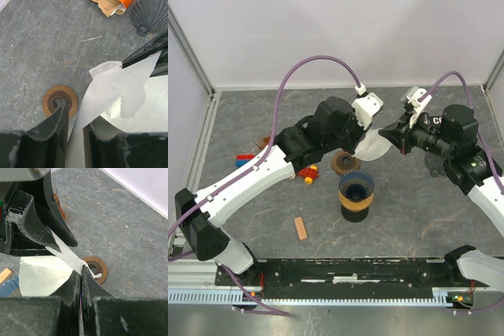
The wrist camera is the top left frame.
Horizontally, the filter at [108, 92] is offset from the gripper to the right.
